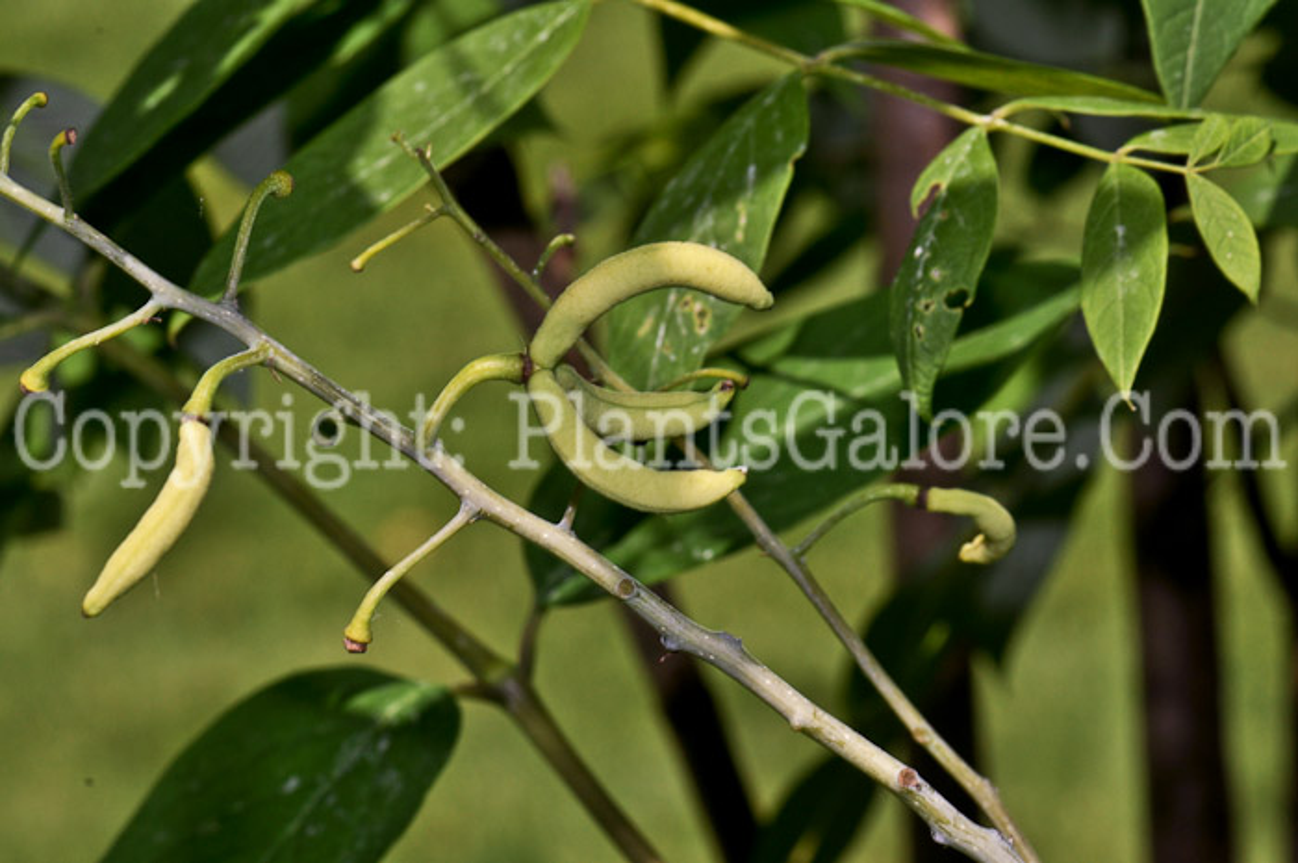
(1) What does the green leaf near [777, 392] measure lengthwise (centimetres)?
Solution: 13.8 cm.
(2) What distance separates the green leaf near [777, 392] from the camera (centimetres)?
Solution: 49.9 cm.
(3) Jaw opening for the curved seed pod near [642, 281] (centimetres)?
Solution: 0.7 cm.
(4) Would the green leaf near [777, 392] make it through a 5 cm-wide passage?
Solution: Yes.
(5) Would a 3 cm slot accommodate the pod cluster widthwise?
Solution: No.
